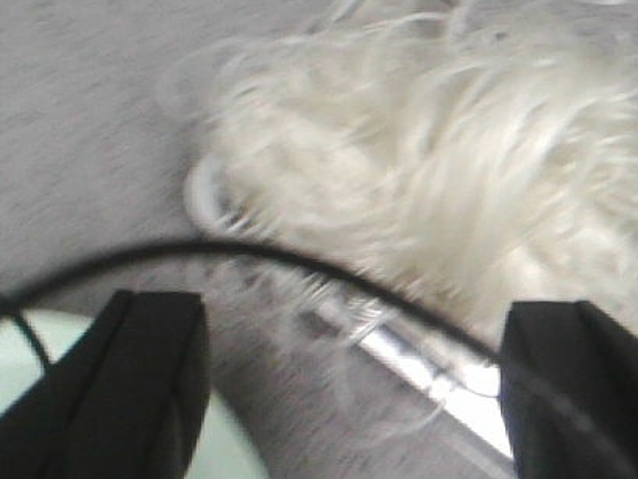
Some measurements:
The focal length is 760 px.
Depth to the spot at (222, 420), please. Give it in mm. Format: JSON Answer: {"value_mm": 282}
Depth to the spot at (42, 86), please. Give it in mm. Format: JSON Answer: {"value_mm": 329}
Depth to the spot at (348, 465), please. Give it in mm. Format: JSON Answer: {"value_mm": 291}
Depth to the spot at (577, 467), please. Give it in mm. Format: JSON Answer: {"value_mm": 82}
